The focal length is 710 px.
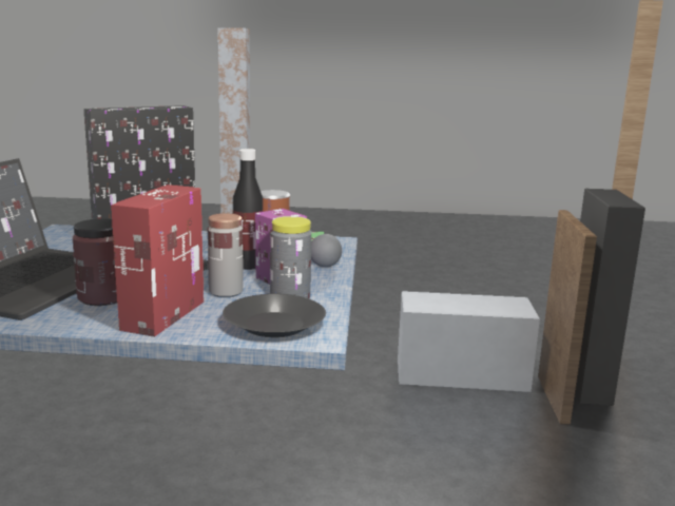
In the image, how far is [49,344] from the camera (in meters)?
1.066

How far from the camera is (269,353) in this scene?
105.0 cm

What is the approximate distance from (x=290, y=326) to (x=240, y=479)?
1.355 m

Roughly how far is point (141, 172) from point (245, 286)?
0.362 m

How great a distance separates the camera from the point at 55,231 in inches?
63.64

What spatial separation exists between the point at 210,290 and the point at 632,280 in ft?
6.503

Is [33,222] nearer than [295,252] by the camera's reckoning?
No

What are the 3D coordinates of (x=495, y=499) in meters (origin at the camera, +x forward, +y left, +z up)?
(2.260, -0.493, -0.773)

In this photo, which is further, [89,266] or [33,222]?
[33,222]

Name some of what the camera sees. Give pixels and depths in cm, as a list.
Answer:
- jar [290,256]: 118.6 cm
- bottle [248,205]: 135.6 cm

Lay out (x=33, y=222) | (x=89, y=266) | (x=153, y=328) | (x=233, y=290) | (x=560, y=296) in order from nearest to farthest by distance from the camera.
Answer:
(x=153, y=328)
(x=89, y=266)
(x=233, y=290)
(x=33, y=222)
(x=560, y=296)

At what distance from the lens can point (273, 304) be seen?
1.186m

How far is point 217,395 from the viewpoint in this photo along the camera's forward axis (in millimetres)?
2824

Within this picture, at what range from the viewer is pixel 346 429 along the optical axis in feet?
8.594

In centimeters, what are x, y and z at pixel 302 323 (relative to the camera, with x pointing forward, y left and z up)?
(113.3, 5.7, -11.2)

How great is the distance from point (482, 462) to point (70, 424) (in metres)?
1.483

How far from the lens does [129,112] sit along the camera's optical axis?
1.411 meters

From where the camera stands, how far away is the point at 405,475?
2.357 m
